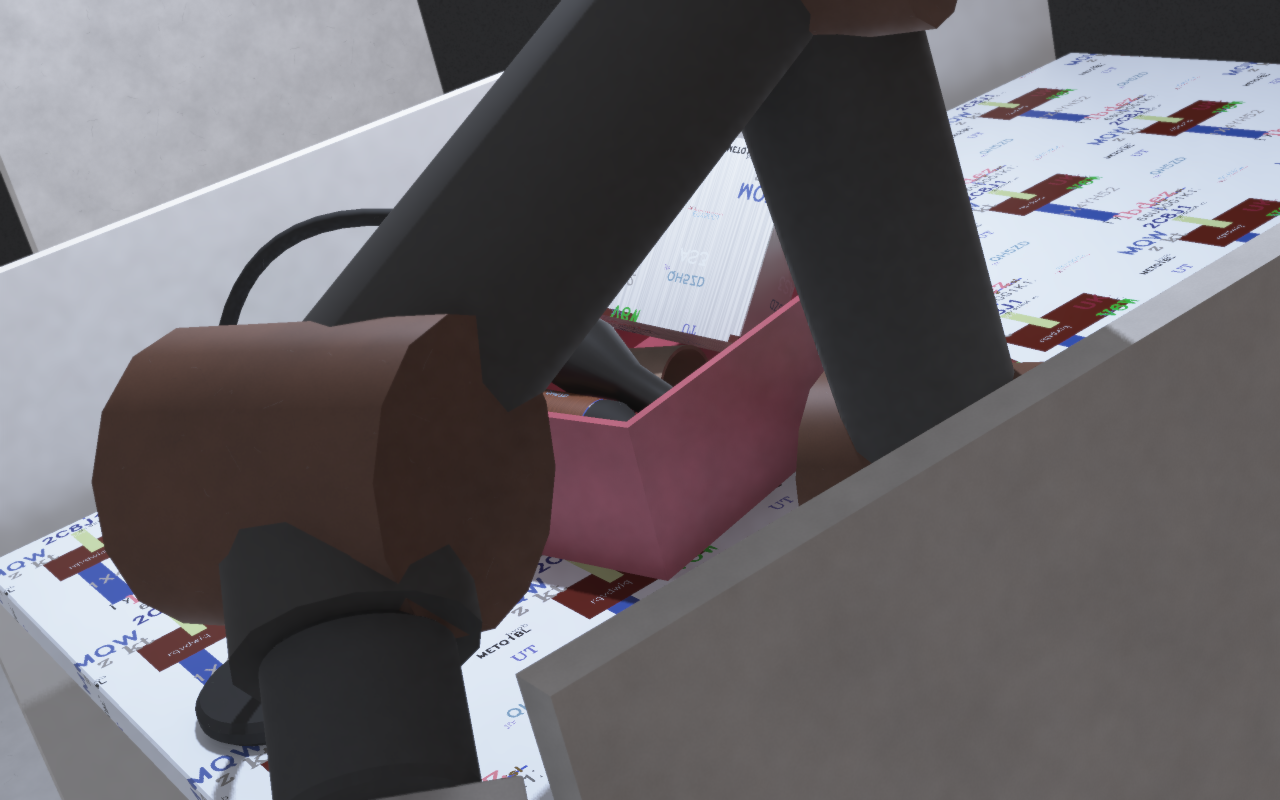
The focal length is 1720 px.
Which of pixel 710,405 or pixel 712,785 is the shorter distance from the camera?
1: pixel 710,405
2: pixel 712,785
2
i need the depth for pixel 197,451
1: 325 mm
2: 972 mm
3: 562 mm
3
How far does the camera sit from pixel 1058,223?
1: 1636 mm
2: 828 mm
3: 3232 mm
1
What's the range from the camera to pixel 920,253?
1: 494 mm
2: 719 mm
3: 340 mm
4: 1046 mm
2
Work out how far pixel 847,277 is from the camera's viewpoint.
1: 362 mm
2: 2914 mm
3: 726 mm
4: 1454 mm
3
